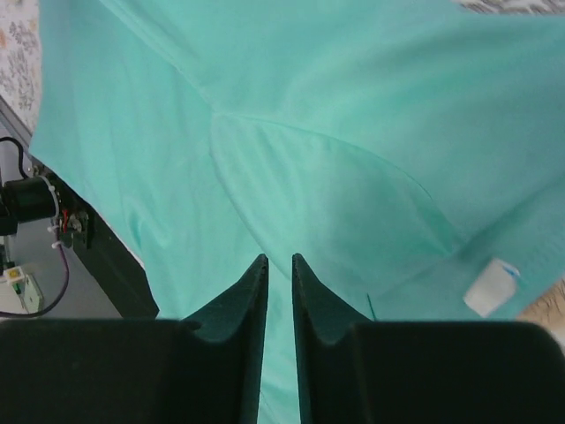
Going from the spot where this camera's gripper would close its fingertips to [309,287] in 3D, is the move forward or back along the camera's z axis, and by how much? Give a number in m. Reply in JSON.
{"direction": "back", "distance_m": 0.046}

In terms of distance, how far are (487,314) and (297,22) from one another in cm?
19.5

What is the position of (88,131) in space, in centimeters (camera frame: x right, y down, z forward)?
(-23.5, -10.3, 41.6)

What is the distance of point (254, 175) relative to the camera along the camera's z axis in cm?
25.8

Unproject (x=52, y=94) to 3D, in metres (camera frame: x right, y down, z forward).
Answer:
(-0.309, -0.164, 0.460)

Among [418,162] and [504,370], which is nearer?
[504,370]

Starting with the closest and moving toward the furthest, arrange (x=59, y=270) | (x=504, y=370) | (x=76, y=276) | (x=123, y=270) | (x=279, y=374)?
(x=504, y=370)
(x=279, y=374)
(x=123, y=270)
(x=76, y=276)
(x=59, y=270)

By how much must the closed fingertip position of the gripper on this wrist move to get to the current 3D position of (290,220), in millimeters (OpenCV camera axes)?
(6, -16, 97)

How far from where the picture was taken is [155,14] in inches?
11.29

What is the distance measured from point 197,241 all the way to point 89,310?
0.370 meters

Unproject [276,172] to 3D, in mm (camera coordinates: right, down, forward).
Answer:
(-4, -30, 244)

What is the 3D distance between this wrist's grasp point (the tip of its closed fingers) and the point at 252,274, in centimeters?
3.3

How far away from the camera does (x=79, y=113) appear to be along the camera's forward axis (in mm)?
422

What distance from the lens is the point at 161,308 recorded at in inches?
15.64

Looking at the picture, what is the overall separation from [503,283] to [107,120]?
0.395m

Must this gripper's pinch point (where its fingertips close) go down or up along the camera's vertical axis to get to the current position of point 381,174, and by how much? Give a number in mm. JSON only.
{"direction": "up", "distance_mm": 43}

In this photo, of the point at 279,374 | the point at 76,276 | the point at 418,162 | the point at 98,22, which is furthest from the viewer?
the point at 76,276

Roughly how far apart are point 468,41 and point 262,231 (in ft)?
0.573

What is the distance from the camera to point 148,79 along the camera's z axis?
12.39 inches

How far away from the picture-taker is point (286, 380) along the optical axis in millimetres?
290

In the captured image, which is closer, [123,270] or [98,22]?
[98,22]

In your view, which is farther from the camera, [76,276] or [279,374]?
[76,276]

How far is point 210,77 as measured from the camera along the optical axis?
26.4cm

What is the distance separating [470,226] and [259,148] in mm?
145

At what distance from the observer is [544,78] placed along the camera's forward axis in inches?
5.56

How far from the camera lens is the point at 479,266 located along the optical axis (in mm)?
174

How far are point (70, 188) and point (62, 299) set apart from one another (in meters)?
0.287
